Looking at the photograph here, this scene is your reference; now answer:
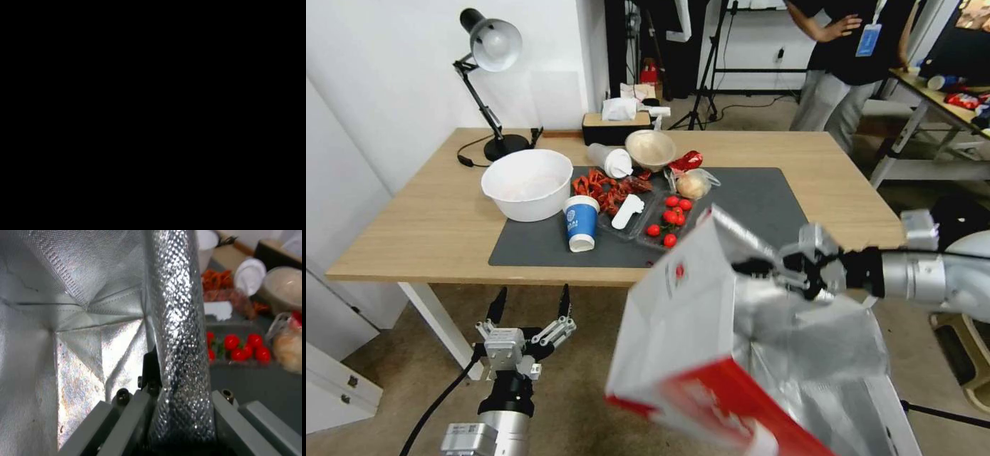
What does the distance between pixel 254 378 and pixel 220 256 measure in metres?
0.523

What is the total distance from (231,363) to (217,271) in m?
0.391

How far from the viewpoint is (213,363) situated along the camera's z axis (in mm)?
343

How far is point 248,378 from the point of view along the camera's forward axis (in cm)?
34.1

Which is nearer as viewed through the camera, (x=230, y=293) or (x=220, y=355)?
(x=220, y=355)

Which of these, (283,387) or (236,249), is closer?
(283,387)

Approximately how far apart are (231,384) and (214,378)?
1.48 inches

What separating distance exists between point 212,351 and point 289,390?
0.168 meters

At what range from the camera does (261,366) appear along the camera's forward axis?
34.8 cm

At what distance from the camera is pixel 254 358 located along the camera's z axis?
13.93 inches

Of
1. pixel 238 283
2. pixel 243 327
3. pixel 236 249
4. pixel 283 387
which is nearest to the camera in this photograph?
pixel 283 387

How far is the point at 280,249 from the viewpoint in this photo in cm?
55.1

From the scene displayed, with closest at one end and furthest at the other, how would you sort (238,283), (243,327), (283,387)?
1. (283,387)
2. (243,327)
3. (238,283)

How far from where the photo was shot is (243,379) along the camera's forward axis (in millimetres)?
339

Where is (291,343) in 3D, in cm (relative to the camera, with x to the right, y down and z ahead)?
(30.9, -0.1, 33.4)

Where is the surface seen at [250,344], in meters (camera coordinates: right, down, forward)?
(0.242, 0.000, 0.370)

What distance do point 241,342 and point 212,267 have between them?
0.350 meters

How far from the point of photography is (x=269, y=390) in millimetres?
324

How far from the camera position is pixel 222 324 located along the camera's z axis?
16.32 inches

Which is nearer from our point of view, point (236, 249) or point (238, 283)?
point (238, 283)

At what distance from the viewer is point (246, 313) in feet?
1.416

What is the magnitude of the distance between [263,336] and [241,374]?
0.371 feet

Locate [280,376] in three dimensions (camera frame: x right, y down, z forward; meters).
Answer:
(0.293, 0.054, 0.345)
